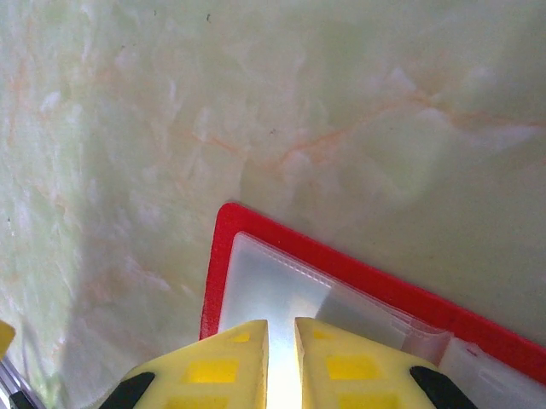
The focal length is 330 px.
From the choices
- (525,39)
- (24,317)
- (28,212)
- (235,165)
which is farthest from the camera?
(24,317)

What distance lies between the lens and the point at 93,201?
173 millimetres

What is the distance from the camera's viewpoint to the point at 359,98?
0.263ft

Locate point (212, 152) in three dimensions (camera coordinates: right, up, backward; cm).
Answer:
(-2.1, 1.8, -11.3)

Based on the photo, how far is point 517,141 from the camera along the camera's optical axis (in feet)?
0.207

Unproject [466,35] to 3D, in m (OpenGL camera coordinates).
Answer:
(0.038, 0.034, -0.065)

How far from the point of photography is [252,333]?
0.081 metres

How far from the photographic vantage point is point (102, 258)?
0.178 meters

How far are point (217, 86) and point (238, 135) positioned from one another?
18mm

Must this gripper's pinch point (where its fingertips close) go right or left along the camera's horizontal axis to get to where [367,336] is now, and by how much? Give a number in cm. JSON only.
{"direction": "right", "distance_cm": 2.2}

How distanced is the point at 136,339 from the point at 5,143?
0.186 m

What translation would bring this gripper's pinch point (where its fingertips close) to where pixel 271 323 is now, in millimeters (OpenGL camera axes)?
(-3, -1, -12)

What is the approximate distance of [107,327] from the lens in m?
0.190

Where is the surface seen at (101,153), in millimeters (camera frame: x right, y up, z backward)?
(-84, 25, -160)

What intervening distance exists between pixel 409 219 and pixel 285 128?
0.136 feet

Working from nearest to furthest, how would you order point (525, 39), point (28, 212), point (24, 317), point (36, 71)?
point (525, 39) < point (36, 71) < point (28, 212) < point (24, 317)

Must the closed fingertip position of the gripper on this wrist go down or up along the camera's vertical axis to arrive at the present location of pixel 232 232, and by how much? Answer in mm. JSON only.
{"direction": "up", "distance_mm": 27}

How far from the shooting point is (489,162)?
0.066m

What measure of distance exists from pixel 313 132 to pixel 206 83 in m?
0.045

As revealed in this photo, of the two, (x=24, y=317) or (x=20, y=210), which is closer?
(x=20, y=210)

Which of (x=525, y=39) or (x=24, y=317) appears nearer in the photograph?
(x=525, y=39)

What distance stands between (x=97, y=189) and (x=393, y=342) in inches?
6.08

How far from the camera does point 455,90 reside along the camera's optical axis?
0.068 m

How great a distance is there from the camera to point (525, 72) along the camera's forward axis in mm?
61

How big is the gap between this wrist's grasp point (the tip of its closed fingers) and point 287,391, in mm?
27

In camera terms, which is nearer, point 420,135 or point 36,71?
point 420,135

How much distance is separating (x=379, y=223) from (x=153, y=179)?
0.310 feet
